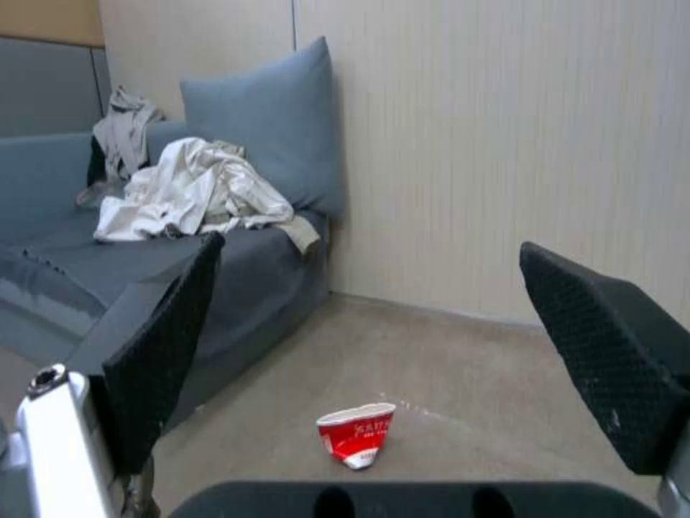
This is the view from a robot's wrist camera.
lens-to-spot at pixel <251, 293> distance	93.4 cm.
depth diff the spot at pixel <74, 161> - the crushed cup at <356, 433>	91.8 cm.
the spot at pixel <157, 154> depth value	149.5 cm.
